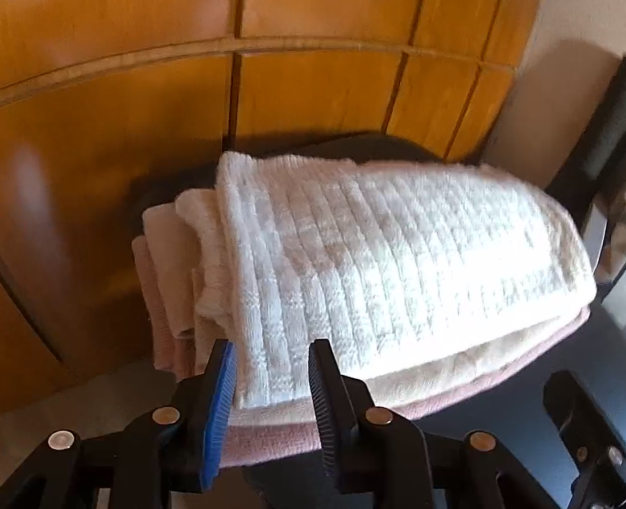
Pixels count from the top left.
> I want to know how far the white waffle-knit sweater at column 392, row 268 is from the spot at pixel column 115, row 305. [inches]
18.7 inches or so.
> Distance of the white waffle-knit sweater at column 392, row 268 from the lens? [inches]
Looks like 7.8 inches.
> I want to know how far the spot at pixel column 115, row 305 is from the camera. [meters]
Roughly 0.497 meters from the viewpoint.
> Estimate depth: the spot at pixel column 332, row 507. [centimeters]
The depth is 19.3 centimeters.
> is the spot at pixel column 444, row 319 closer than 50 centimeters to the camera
yes
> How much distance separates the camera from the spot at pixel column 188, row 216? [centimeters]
21.3 centimeters or so.
